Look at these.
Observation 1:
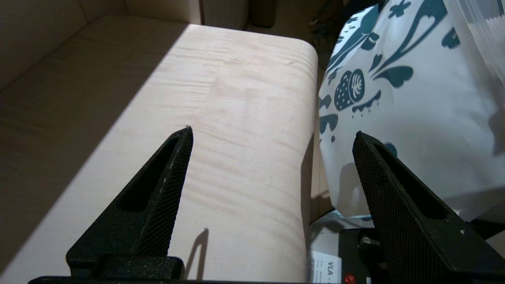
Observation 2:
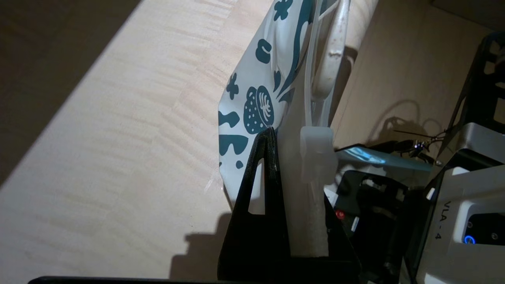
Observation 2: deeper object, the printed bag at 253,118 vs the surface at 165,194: surface at 165,194
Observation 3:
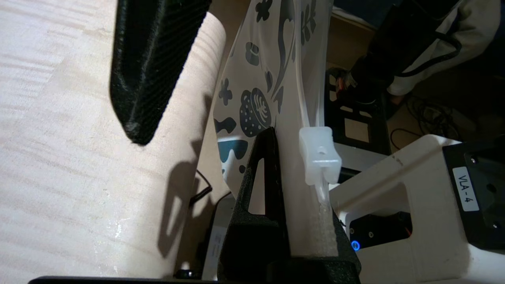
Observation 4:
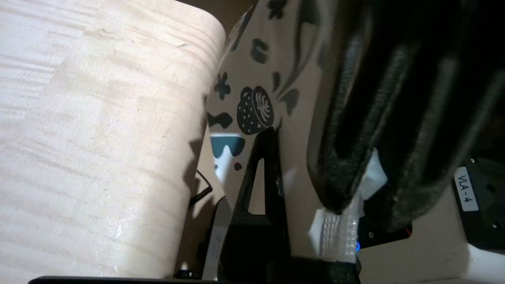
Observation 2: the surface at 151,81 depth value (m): 0.222
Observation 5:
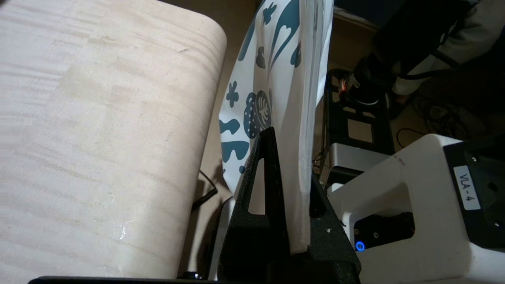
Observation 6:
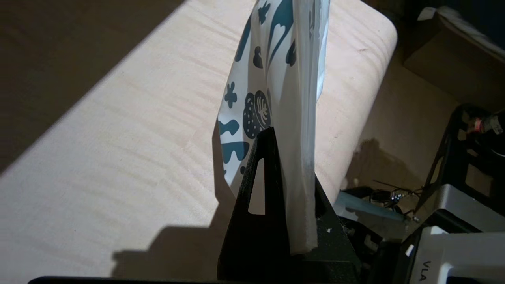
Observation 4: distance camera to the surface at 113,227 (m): 0.179
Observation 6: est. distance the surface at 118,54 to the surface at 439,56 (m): 1.440
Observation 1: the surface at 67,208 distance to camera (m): 0.209
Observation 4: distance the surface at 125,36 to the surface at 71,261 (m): 0.207
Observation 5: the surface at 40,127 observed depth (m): 0.201
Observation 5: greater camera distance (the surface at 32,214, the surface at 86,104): surface at 86,104
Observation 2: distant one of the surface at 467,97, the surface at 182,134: surface at 467,97
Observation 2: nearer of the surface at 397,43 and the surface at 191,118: surface at 191,118
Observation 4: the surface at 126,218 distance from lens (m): 0.184
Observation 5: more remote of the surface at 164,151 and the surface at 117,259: surface at 164,151
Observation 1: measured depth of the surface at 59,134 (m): 0.258
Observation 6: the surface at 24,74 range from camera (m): 0.182
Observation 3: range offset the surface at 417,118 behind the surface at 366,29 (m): 0.356
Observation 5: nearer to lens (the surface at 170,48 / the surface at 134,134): surface at 134,134
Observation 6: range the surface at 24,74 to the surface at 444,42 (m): 1.446
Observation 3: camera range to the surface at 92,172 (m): 0.190
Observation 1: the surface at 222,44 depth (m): 0.379
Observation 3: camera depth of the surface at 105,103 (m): 0.217
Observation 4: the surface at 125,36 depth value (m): 0.257
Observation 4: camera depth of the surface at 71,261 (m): 0.163
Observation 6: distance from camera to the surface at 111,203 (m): 0.166
